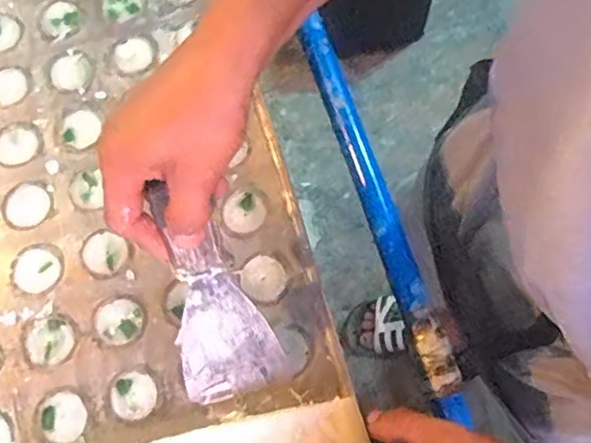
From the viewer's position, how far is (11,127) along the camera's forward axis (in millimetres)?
525

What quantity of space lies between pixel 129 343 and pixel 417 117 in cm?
115.7

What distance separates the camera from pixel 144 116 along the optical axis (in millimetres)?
350

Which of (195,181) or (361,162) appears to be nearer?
(195,181)

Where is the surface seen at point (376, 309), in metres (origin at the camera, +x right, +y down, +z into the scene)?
(0.171, 0.186, 1.287)

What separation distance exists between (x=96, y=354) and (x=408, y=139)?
1.14 m

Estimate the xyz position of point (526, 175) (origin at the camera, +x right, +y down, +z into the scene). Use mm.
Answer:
(135, -27, 357)

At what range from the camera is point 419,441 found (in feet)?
1.22

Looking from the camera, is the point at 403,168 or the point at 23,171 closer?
the point at 23,171

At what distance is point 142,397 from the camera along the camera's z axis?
0.45m

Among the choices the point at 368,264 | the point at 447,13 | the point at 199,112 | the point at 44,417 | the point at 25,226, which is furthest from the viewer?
the point at 447,13

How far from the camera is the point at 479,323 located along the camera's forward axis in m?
0.51

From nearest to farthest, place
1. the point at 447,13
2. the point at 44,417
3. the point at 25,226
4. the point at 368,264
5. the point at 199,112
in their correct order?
the point at 199,112 < the point at 44,417 < the point at 25,226 < the point at 368,264 < the point at 447,13

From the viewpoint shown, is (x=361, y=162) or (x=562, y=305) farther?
(x=361, y=162)

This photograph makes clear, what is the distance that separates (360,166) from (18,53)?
32.1cm

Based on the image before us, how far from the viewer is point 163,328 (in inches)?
18.35

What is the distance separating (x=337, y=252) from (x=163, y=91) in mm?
1031

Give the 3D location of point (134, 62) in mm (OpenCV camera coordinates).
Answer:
(-143, -140, 541)

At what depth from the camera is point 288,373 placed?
452 mm

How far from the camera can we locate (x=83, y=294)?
47.6 centimetres

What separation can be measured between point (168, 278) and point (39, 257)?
0.349 feet

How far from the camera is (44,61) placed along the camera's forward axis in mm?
542

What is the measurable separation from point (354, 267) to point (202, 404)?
3.024 ft
